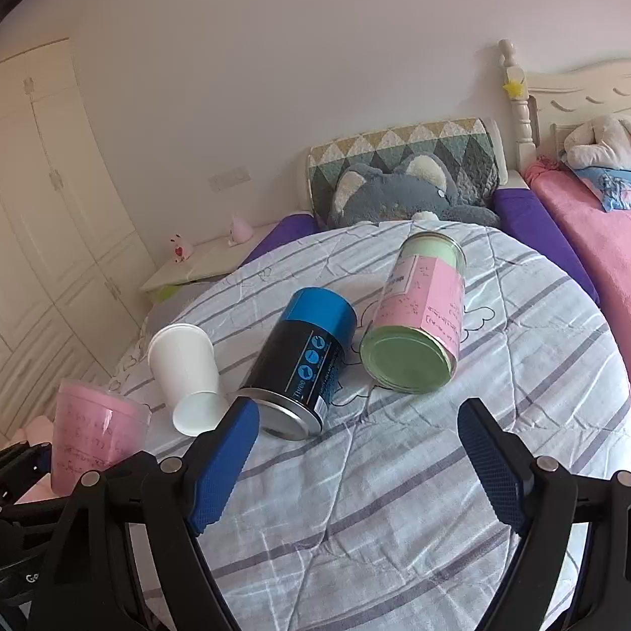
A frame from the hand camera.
Reading the picture like a line of English text, which of the grey plush cat or the white paper cup would you reach first?

the white paper cup

With y measured upward from the image's bottom edge, which of the white paper cup or the grey plush cat comes first when sorting by y descending?

the grey plush cat

To make the white paper cup's bounding box enclose the grey plush cat as well, do you extend it on the left or right side?

right

